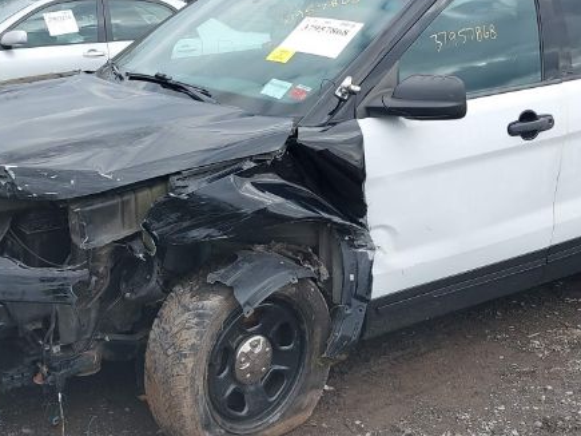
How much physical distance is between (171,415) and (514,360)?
1948mm

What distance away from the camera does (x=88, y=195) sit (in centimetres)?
290

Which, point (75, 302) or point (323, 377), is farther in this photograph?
point (323, 377)

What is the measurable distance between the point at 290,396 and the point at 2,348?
3.85ft

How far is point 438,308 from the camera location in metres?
3.92

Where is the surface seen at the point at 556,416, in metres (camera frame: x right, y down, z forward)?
(1.18, 0.88, 3.90)

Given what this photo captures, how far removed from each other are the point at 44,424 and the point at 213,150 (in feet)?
4.70

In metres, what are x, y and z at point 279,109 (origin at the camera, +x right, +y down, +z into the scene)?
(-0.04, -0.44, 3.51)

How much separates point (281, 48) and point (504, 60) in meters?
1.01

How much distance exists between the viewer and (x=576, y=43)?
4230 millimetres

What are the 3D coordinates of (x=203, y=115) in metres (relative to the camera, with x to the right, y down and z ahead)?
(-0.35, -0.41, 3.47)

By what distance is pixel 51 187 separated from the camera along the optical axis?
9.44 ft

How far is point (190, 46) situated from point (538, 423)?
7.86 feet

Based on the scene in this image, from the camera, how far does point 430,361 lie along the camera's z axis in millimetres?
4355

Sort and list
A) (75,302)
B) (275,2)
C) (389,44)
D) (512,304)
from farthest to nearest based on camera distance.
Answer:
(512,304), (275,2), (389,44), (75,302)

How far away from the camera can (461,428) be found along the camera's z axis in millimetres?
3768

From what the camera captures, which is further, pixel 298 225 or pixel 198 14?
pixel 198 14

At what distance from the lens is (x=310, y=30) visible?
12.6 ft

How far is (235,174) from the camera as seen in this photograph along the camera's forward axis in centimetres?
318

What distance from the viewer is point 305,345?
141 inches

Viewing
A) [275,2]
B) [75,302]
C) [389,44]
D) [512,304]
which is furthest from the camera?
[512,304]

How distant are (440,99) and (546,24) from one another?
112 centimetres
